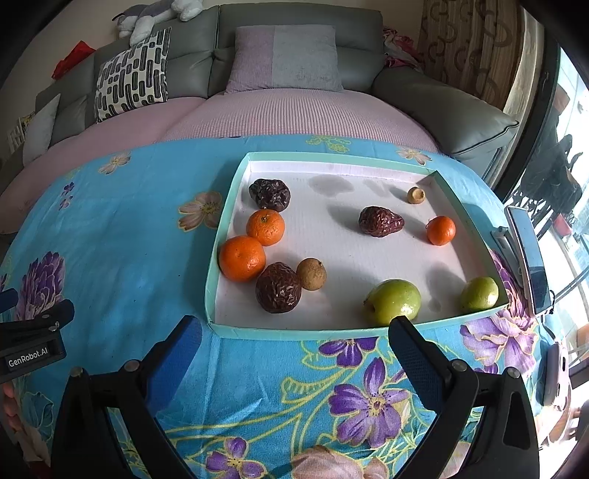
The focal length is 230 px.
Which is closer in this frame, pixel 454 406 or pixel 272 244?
pixel 454 406

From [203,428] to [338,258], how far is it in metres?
0.19

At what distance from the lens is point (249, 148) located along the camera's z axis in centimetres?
34.5

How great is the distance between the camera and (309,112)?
46.1 centimetres

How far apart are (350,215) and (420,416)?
22.0cm

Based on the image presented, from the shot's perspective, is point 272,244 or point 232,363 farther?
point 272,244

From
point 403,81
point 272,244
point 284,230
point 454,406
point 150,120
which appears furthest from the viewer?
point 403,81

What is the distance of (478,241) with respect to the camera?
0.694 feet

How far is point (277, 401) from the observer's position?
0.452ft

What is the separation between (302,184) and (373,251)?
12.9cm

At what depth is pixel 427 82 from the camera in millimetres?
520

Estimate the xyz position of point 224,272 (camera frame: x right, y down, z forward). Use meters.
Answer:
(-0.057, 0.015, 0.179)

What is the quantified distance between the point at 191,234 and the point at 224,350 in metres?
0.13

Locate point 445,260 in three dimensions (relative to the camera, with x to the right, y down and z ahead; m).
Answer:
(0.175, 0.008, 0.218)

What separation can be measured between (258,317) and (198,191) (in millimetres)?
196

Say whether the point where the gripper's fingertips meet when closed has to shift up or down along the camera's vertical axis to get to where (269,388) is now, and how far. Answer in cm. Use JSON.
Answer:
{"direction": "down", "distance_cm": 6.2}

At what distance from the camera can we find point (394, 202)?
0.27 m

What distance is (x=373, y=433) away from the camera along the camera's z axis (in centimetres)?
12.1

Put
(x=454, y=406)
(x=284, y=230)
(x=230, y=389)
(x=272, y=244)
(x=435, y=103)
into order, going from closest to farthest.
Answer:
(x=454, y=406) → (x=230, y=389) → (x=272, y=244) → (x=284, y=230) → (x=435, y=103)

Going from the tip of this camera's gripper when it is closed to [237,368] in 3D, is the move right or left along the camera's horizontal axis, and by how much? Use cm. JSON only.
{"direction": "left", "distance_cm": 4.3}

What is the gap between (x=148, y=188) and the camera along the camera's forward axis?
11.13 inches

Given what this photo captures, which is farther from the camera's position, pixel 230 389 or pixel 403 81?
pixel 403 81

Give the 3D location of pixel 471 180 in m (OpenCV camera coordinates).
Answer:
(0.371, -0.152, 0.343)

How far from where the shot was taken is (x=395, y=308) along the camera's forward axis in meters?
0.15

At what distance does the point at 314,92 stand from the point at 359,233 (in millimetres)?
602

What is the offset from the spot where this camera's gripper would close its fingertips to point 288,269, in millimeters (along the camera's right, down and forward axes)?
(-5, -24, 46)

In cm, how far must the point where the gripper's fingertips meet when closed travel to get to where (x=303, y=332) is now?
2.2
